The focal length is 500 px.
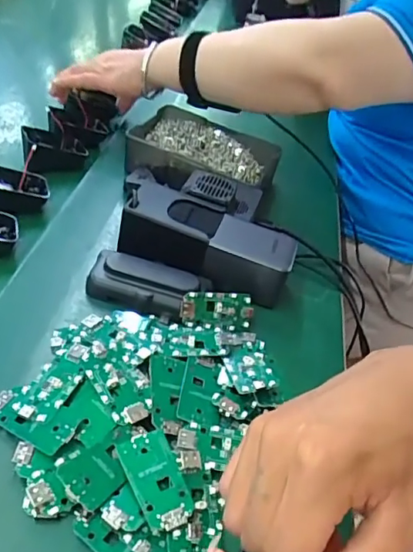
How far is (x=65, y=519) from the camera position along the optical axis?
29.3 centimetres

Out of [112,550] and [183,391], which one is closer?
[112,550]

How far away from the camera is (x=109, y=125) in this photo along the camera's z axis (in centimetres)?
73.2

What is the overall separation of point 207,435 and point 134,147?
0.358 metres

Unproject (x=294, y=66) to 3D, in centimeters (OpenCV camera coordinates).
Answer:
(10.1, -23.7, 58.9)

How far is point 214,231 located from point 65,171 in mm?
233

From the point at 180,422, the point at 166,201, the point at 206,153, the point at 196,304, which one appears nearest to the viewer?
the point at 180,422

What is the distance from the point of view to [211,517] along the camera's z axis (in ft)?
0.988

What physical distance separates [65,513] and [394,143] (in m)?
0.601

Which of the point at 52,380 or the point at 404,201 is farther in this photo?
the point at 404,201

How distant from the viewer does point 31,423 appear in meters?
0.323

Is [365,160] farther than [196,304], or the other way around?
[365,160]

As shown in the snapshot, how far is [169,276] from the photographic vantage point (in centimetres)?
43.5

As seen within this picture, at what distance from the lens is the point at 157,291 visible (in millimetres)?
427

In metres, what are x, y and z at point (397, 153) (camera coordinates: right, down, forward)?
(0.256, -0.164, 0.683)

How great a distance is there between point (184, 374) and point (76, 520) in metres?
0.128

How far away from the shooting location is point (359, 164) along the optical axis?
724 mm

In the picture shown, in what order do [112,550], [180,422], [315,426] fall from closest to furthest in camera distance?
[315,426], [112,550], [180,422]

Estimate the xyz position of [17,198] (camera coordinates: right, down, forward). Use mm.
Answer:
(-187, -76, 506)

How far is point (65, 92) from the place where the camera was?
24.87 inches

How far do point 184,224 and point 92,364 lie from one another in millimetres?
155

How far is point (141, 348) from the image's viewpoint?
14.89 inches

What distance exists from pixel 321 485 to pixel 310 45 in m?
0.489
